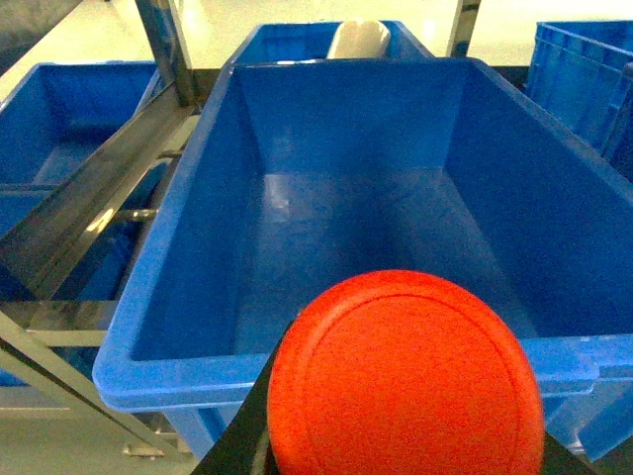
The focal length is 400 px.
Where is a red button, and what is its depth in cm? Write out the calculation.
Position in the image: (406, 377)
Opposite edges: (271, 372), (532, 372)
Size in pixels = 532 − 271 = 261 px
Actual size ≈ 4.1 cm
Depth = focal length × actual size ÷ size in pixels = 400 × 4.1 ÷ 261 = 6.3 cm
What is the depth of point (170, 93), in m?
0.948
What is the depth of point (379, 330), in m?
0.061
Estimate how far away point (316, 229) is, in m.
0.555
